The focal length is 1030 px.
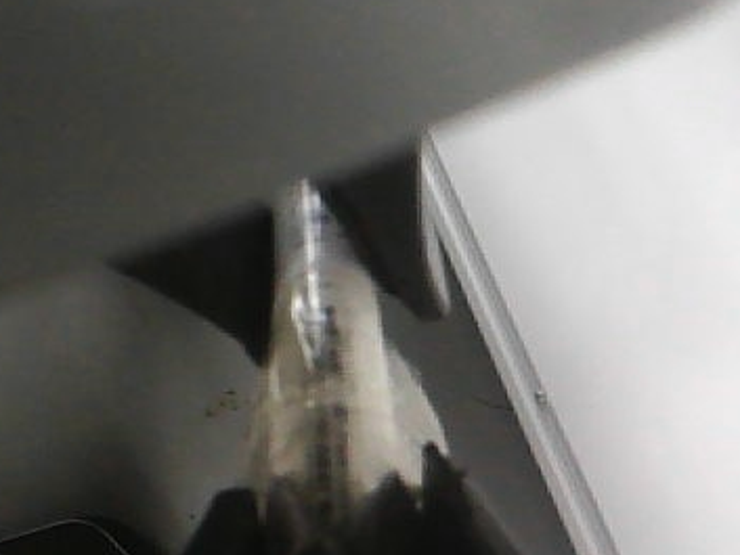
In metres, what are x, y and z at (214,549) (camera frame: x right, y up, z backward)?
(-0.015, -0.026, -0.097)

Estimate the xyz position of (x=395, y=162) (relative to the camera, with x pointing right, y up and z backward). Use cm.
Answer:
(0.4, 1.7, -14.8)

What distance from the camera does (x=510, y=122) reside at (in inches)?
16.70

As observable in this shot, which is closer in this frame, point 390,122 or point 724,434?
point 390,122

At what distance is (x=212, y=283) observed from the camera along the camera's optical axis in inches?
6.06

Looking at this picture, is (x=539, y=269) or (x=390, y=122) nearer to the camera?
(x=390, y=122)

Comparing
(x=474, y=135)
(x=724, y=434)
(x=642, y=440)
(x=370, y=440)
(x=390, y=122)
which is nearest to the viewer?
(x=370, y=440)

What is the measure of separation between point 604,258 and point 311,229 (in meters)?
0.257

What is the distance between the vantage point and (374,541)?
0.098 m

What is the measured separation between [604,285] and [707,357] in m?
0.049

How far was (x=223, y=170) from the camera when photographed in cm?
13.5

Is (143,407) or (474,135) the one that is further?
(143,407)

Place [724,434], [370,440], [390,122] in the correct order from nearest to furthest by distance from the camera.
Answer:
[370,440] → [390,122] → [724,434]

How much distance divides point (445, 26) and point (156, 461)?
3.289 ft

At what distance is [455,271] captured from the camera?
44.9 cm

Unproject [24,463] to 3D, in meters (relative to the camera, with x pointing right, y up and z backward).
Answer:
(-0.365, -0.197, -1.080)

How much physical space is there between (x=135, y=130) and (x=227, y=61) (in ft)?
0.048

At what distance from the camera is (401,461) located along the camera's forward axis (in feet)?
0.373

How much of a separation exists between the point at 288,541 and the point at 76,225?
5.9 centimetres

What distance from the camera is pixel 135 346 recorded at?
1.147 m

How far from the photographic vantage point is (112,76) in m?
0.118

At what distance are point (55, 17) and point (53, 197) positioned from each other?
0.089ft

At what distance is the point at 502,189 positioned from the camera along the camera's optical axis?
16.87 inches
